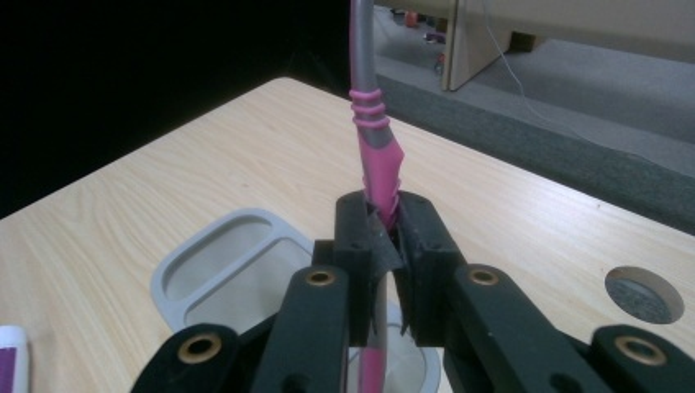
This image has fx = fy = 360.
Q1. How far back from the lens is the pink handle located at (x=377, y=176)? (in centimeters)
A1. 9.4 cm

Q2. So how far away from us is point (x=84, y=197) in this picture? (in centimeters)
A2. 41.8 cm

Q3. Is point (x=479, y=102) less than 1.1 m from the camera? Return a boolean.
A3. false

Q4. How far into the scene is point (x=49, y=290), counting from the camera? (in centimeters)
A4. 32.7 cm

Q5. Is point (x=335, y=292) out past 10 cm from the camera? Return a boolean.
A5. false

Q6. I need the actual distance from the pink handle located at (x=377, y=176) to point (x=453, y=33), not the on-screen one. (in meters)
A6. 1.621 m

